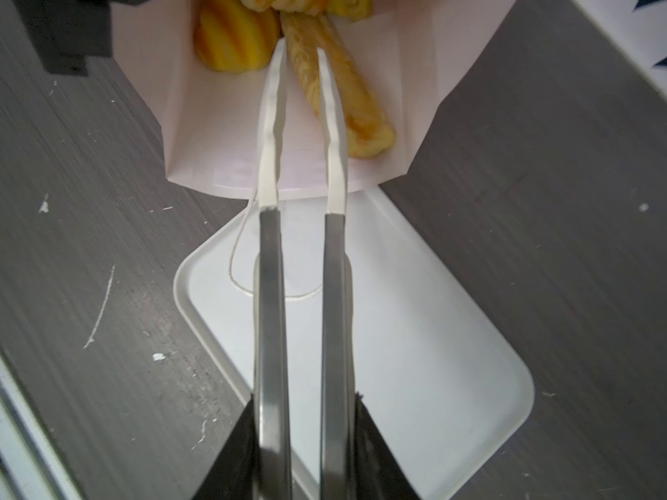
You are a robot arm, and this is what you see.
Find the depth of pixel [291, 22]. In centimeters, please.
25.8
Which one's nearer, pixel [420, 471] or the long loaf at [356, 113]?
long loaf at [356, 113]
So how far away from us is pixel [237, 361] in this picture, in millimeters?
260
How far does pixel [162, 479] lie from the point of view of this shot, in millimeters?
241
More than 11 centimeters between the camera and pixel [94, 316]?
Yes
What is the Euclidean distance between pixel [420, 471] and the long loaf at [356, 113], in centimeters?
30.2
